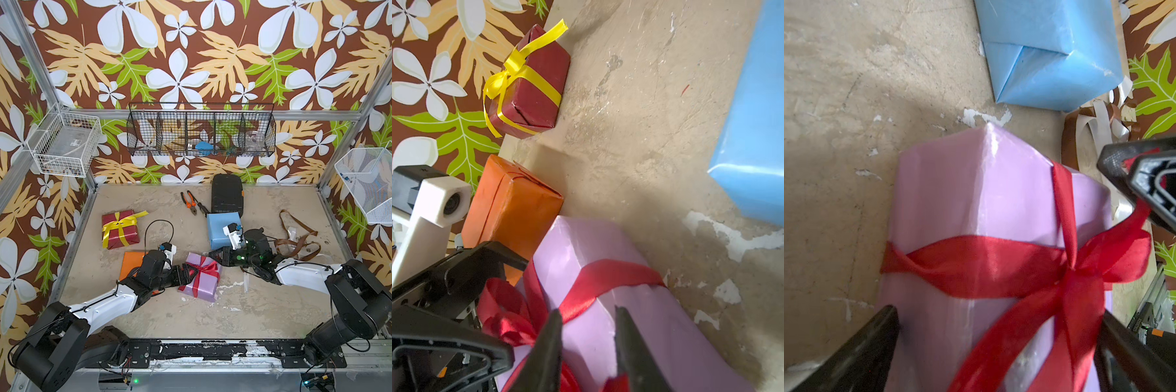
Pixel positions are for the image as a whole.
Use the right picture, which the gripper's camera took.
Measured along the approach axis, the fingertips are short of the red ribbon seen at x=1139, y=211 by 4.4 cm.
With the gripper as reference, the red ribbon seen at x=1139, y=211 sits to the right.
